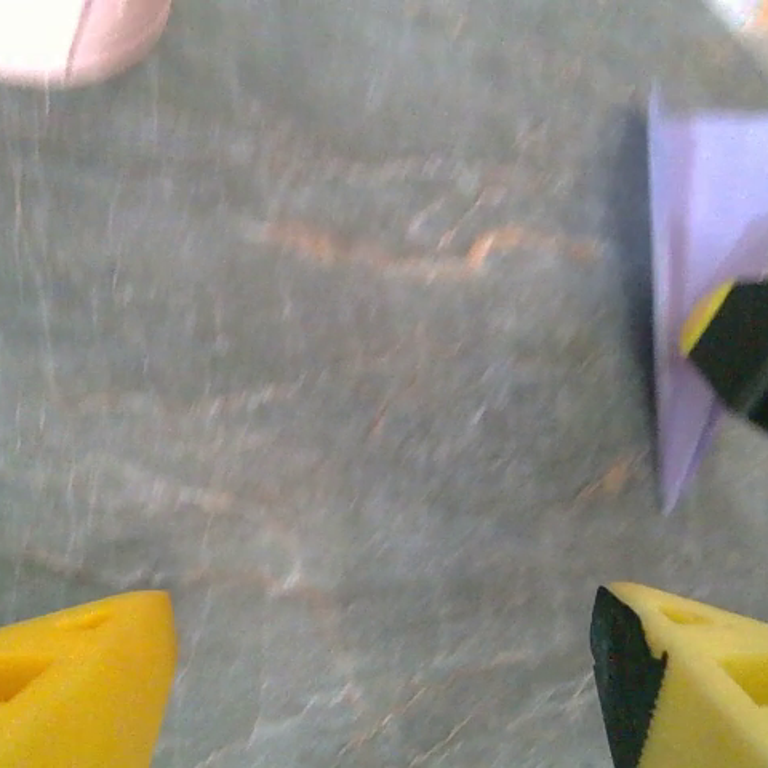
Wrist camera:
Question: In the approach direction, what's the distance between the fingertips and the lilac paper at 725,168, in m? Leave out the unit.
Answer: 0.272

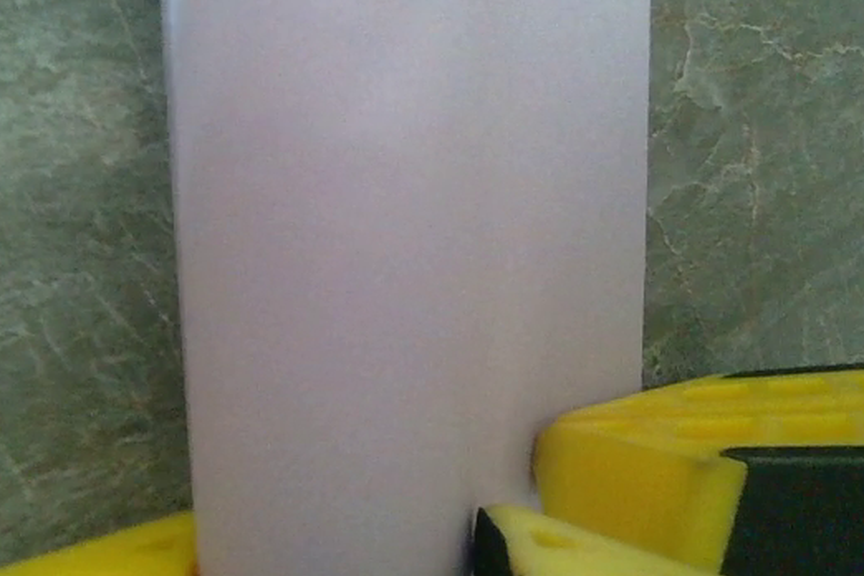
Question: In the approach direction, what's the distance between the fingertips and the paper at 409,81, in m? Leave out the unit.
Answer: 0.019

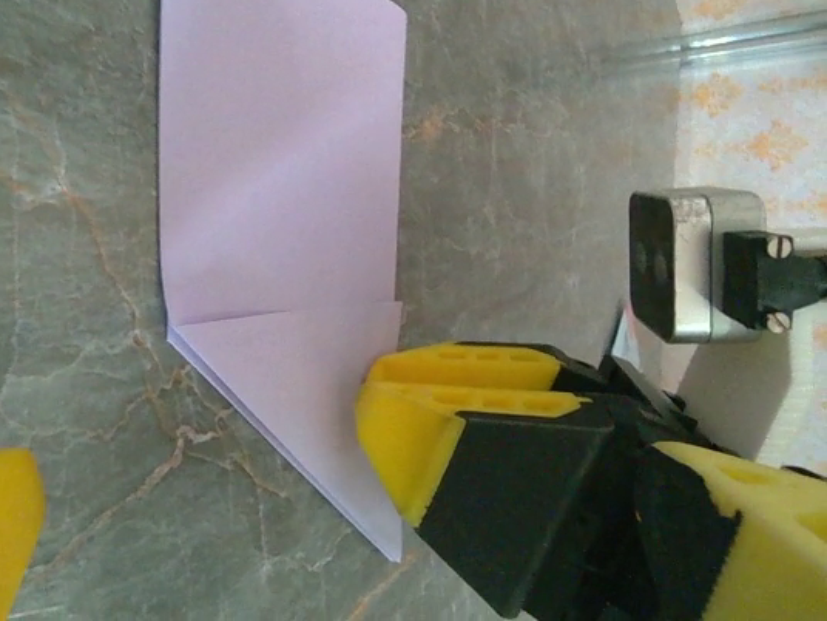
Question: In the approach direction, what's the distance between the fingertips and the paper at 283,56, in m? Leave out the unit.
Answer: 0.109

